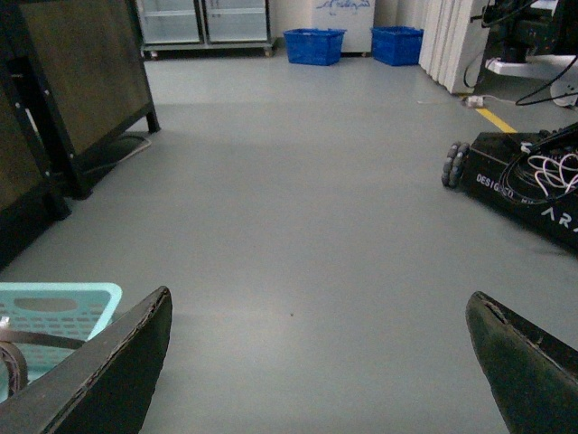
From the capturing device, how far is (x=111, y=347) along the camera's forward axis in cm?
7.2

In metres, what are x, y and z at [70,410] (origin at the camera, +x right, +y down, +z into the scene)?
(-0.037, 0.032, 0.061)

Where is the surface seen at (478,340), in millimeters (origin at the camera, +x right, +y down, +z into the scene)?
(50, 31, 94)

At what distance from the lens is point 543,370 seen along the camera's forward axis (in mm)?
73

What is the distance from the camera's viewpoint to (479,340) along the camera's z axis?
93mm

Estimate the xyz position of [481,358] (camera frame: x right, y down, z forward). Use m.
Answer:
(0.049, 0.035, 0.092)

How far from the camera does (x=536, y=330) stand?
0.080 metres

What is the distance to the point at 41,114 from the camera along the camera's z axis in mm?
1095

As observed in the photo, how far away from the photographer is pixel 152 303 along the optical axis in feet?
0.286

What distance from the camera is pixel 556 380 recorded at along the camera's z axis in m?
0.070

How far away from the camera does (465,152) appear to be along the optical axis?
1132 millimetres

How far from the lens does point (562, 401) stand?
69 millimetres
